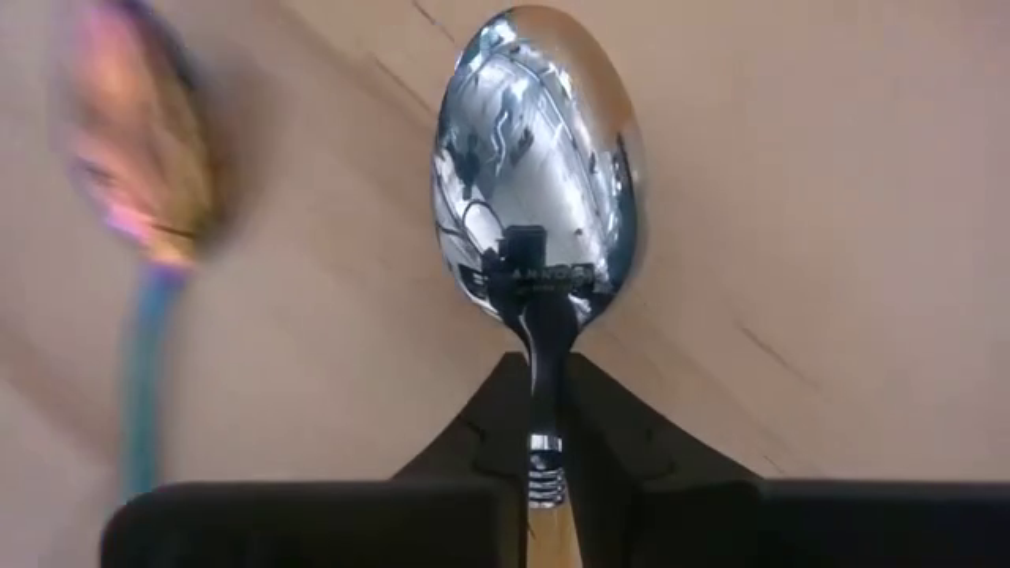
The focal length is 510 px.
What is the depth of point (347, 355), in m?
0.136
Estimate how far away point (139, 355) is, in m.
0.145
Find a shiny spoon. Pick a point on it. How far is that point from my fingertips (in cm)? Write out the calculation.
Where the fingertips would meet: at (550, 373), depth ≈ 10.9 cm
Shiny spoon: at (537, 174), depth ≈ 9.8 cm
Ahead = object depth − fingertip depth = 9.8 − 10.9 = -1.1 cm
Right of the fingertips ≈ -0.4 cm
Down from the fingertips ≈ -4.0 cm
Total distance = √(ahead² + right² + down²) = √((-1.1)² + (-0.4)² + (-4.0)²) = 4.2 cm
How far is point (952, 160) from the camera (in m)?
0.113
